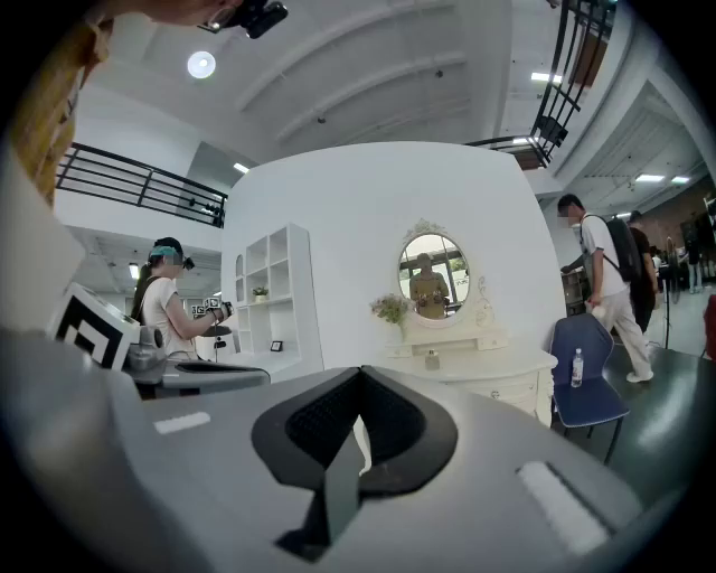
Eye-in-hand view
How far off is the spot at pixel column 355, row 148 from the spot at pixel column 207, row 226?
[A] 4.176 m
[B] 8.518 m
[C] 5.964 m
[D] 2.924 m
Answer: D
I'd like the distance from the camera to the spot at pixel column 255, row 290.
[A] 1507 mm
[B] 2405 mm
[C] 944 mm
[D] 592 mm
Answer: A
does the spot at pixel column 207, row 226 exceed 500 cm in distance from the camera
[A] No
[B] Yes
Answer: A
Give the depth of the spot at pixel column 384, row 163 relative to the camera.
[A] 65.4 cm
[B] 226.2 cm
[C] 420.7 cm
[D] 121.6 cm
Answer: D
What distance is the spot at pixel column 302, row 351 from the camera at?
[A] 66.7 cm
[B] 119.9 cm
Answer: B
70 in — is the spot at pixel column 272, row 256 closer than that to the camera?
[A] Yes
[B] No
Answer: A
